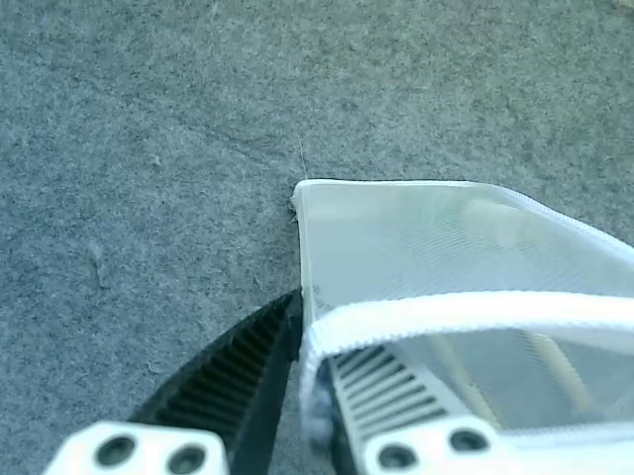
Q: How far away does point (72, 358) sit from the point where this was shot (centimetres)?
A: About 27.7 cm.
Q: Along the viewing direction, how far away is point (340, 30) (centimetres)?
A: 29.8 cm, roughly.
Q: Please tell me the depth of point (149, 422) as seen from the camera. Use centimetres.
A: Its depth is about 8.2 cm.
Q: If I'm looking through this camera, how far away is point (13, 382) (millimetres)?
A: Close to 274 mm.
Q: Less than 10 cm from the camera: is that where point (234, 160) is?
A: no
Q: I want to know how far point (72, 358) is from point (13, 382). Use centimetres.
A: Roughly 3.9 cm in a straight line.
